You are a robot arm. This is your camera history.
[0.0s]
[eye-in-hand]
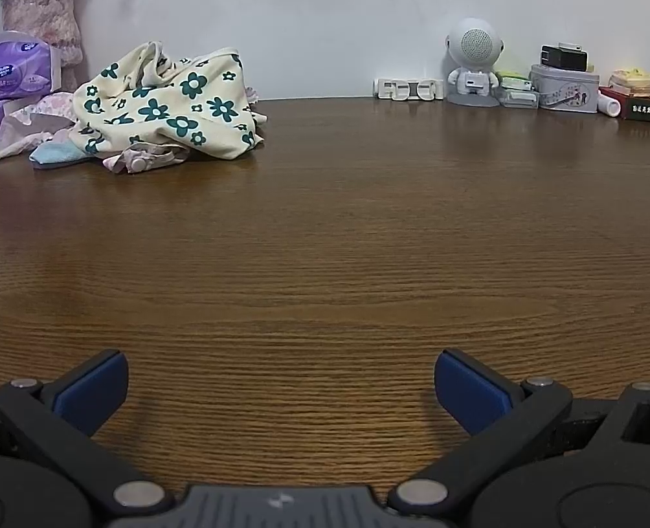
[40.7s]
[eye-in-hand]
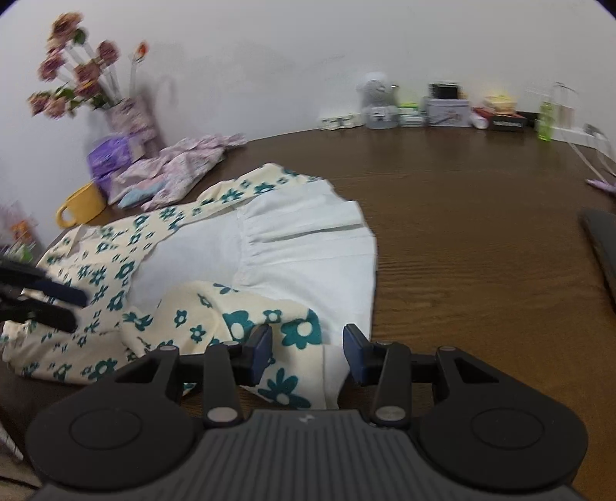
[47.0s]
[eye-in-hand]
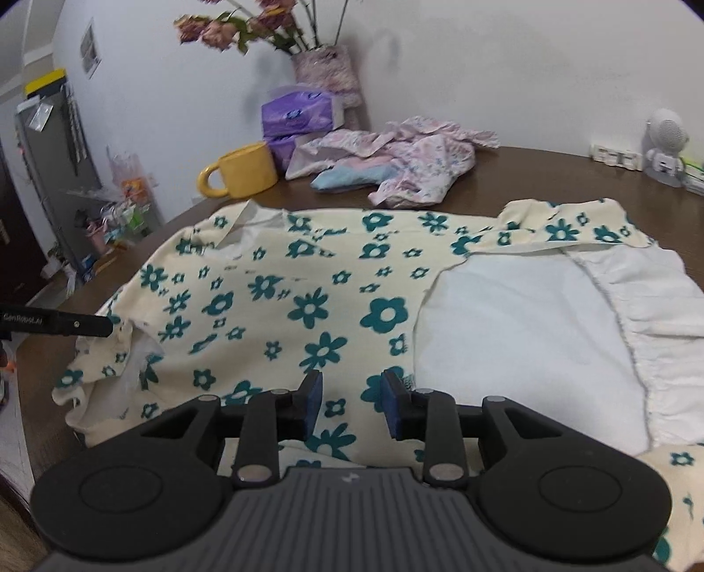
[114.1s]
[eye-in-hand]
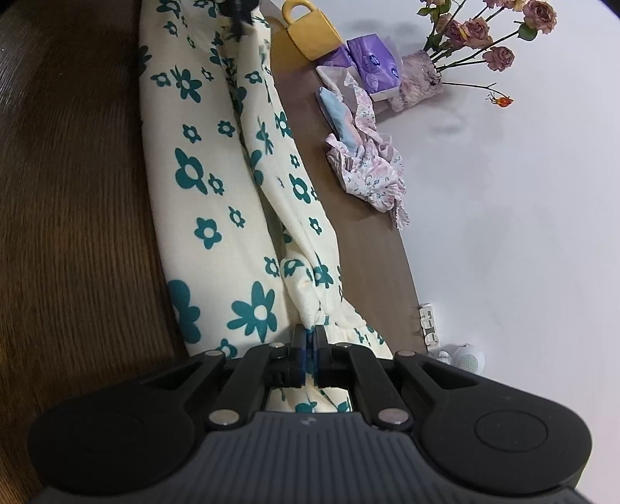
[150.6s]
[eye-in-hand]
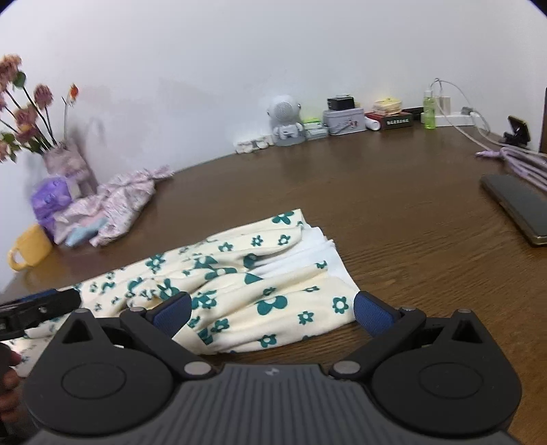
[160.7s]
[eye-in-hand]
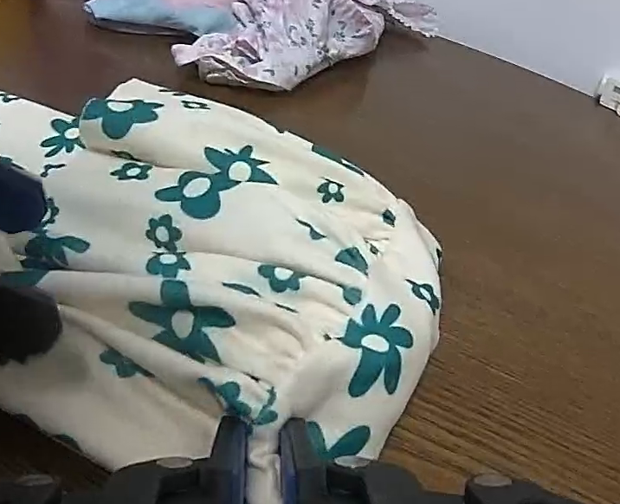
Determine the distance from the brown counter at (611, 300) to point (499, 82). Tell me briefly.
Straight line: 337 mm.
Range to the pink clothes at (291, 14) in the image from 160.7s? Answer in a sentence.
I'd say 438 mm.
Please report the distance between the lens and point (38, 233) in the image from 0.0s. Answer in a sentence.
I'd say 316 mm.
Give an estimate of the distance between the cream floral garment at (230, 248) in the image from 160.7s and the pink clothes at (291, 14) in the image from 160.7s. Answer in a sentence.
It's about 299 mm.
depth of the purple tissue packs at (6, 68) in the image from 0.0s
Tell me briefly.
Roughly 503 mm.
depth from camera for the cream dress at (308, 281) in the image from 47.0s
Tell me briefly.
Roughly 259 mm from the viewpoint.
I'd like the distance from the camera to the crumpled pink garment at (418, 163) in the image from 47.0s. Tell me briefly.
375 mm from the camera.
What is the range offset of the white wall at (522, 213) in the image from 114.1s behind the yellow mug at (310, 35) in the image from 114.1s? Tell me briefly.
Just about 118 mm.
